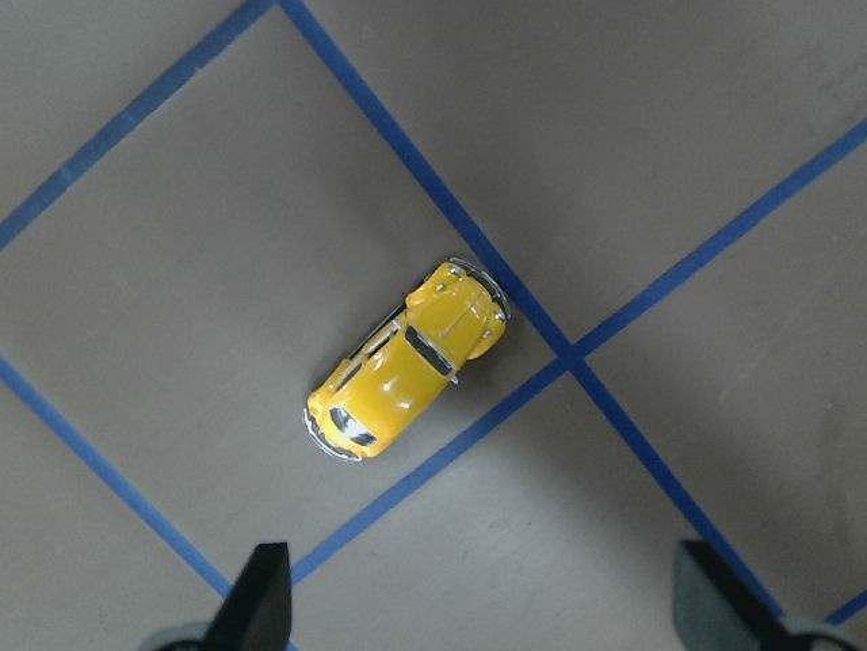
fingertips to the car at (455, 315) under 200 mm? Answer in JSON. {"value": true}
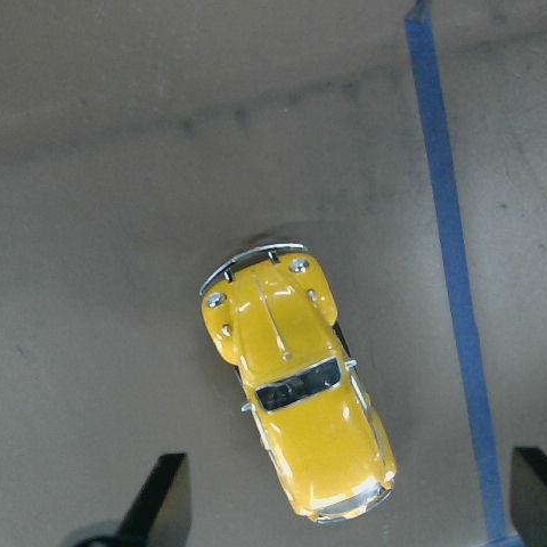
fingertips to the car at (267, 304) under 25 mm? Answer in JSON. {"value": false}
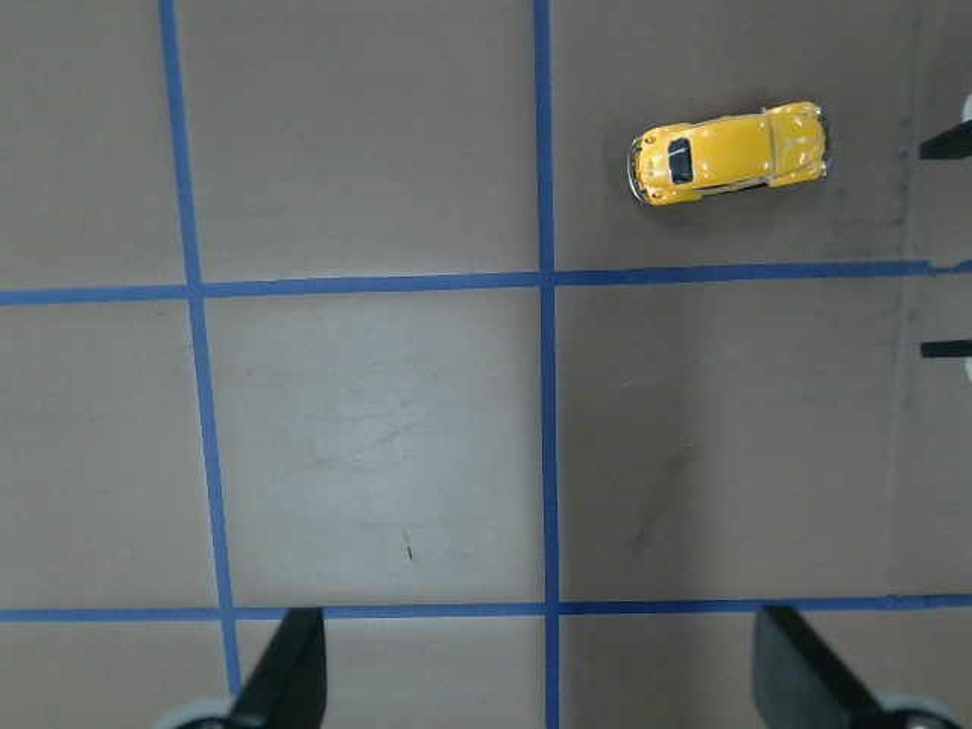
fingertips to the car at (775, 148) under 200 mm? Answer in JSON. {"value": false}
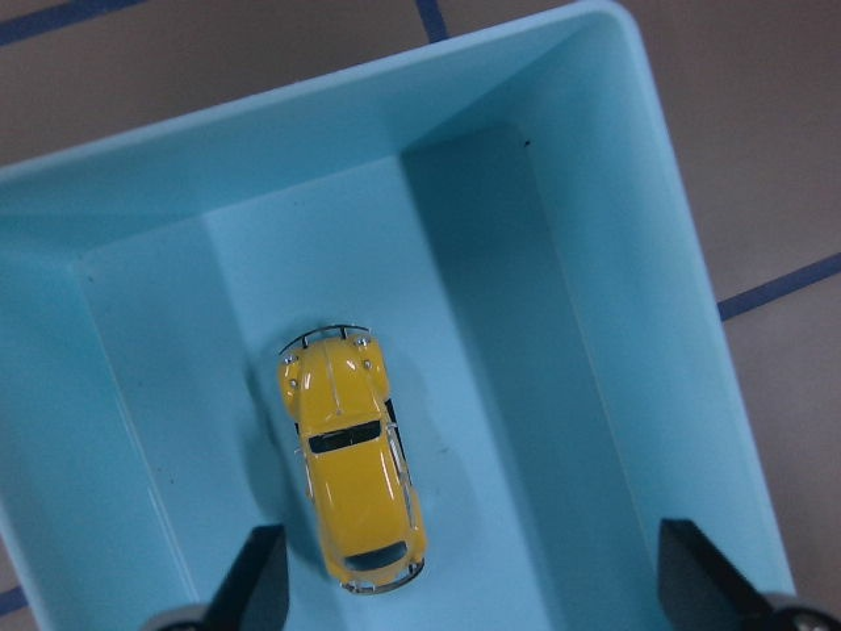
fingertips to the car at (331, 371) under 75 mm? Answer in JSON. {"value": false}
